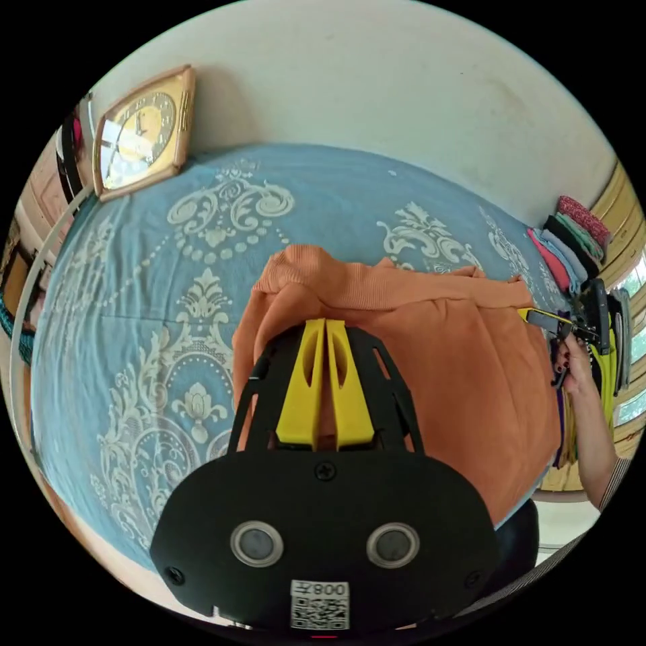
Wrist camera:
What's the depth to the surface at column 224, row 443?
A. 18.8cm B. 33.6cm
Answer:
A
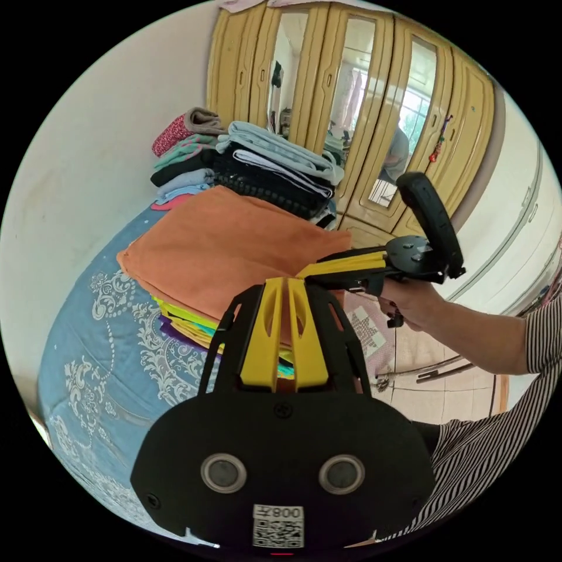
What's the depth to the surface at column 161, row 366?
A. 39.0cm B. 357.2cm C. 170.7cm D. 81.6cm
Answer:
A
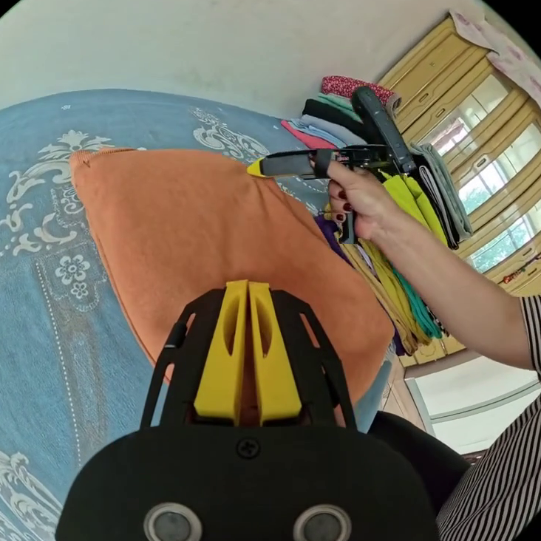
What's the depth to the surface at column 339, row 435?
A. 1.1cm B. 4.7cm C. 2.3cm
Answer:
B
